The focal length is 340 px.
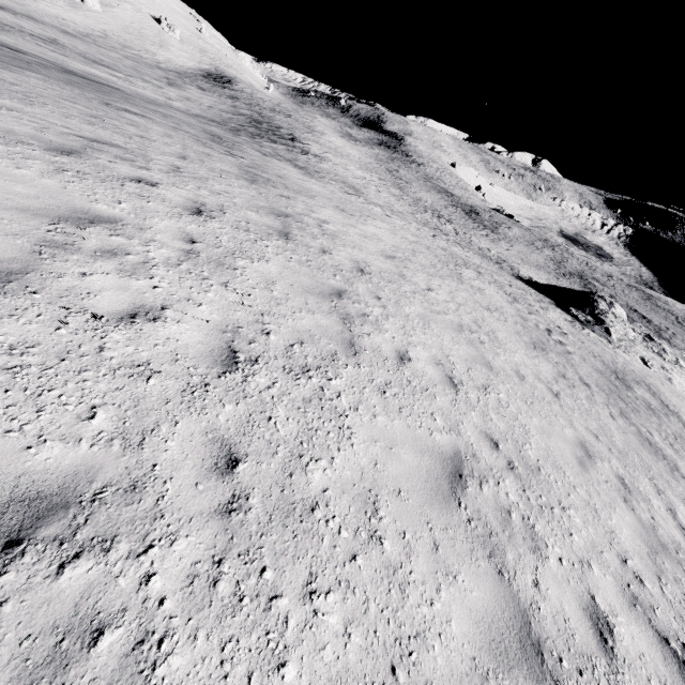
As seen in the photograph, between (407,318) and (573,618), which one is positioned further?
(407,318)

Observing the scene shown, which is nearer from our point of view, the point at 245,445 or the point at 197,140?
the point at 245,445

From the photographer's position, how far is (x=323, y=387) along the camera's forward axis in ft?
14.5

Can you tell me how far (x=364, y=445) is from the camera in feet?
13.0

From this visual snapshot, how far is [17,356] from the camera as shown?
2.77 m

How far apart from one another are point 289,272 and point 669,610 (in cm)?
740

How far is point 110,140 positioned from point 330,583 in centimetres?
959

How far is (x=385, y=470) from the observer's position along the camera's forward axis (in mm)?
3812

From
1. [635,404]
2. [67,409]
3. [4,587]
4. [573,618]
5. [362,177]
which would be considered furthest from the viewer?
[362,177]

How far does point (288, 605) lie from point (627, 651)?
12.0 ft

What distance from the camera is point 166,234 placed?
5.41 m

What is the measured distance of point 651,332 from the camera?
3678 centimetres

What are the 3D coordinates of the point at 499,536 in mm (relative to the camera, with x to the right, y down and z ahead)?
(1762, 2183, 3850)

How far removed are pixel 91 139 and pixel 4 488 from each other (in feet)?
25.5

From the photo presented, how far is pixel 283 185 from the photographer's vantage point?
13312 millimetres

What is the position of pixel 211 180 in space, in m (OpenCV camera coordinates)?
(-3.42, -4.24, 8.95)

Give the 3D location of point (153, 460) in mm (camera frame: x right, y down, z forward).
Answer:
(-1481, 927, 2686)

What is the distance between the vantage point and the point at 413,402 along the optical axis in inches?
205

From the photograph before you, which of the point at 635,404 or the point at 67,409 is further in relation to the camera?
the point at 635,404

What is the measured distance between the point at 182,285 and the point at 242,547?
11.3ft

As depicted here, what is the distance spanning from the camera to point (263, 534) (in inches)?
104

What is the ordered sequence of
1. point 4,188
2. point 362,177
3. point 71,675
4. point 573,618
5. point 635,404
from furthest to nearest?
1. point 362,177
2. point 635,404
3. point 4,188
4. point 573,618
5. point 71,675

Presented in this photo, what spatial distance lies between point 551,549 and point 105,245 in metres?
6.70
